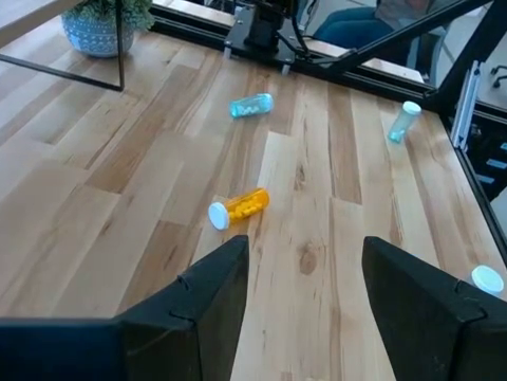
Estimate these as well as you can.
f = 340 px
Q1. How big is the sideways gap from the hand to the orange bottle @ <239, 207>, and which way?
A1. left: 5.4 centimeters

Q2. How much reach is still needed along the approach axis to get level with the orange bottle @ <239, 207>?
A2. 22.9 centimeters

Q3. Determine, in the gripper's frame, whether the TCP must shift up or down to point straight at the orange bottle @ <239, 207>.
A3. down

